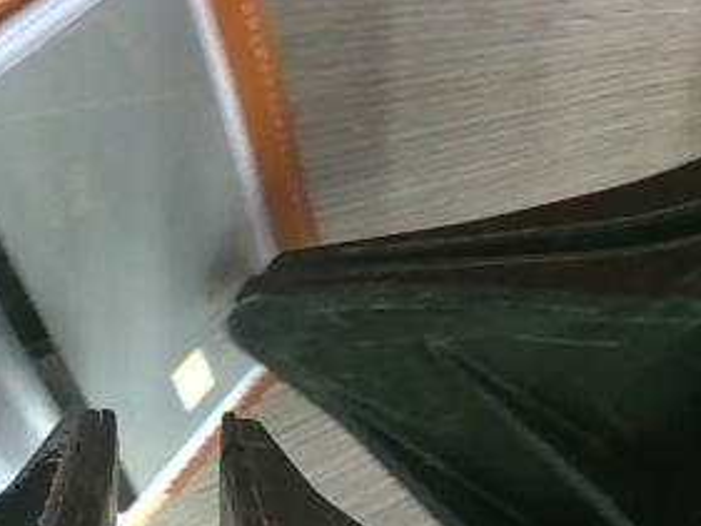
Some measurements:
[INFO] the spot at [507, 38] depth value: 25.1 cm
[INFO] estimated depth of the spot at [355, 38]: 20.5 cm
[INFO] farther item, the spot at [540, 287] vs the spot at [223, 153]: The spot at [223, 153]
[INFO] depth reading for the spot at [170, 285]: 17.8 cm
[INFO] the spot at [223, 153] distance from the spot at [624, 205]: 6.9 cm
[INFO] the spot at [245, 248] z distance from camera: 19.3 cm
